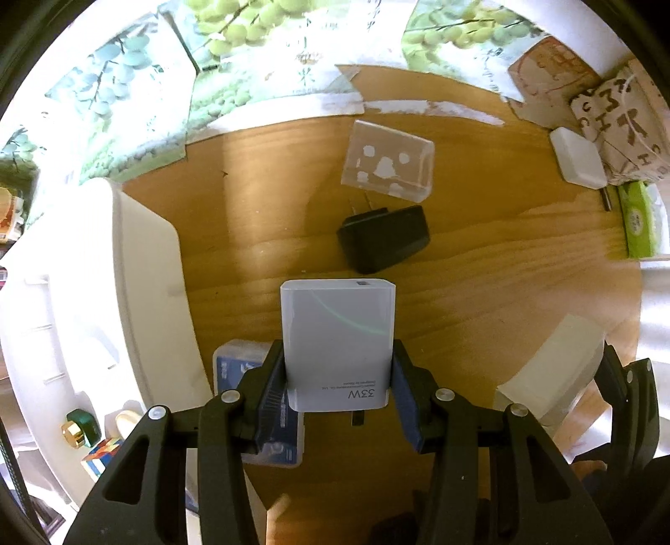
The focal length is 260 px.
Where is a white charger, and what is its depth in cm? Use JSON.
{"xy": [336, 324], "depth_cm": 9.6}
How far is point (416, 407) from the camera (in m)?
0.07
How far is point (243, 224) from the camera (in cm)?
17.3
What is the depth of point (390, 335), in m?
0.10
